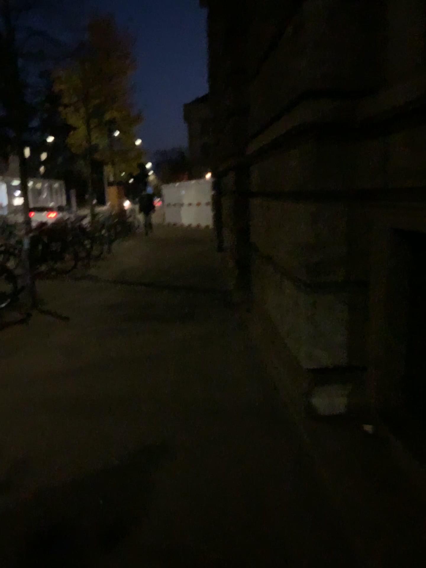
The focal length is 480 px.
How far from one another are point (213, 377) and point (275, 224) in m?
1.22

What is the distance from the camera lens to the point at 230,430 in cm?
272

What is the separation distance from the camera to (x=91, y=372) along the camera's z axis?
12.3 ft

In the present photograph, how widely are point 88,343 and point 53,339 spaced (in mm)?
458

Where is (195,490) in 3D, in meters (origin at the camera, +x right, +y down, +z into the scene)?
(-0.08, 0.98, 2.20)

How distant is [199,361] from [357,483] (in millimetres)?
1909

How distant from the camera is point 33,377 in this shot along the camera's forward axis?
3.74m

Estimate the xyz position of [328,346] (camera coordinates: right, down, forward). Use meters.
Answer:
(0.67, 0.39, 2.73)

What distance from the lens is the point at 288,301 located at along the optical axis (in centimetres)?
300

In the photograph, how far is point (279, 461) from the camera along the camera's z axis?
2379 millimetres

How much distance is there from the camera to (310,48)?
8.11ft

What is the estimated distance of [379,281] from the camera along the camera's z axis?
2551mm

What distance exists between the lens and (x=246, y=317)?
16.1 ft

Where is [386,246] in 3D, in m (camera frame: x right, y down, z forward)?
(0.91, -0.17, 2.50)

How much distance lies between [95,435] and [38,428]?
1.34ft

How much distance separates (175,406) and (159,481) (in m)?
0.81

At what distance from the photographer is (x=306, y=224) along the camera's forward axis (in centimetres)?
269
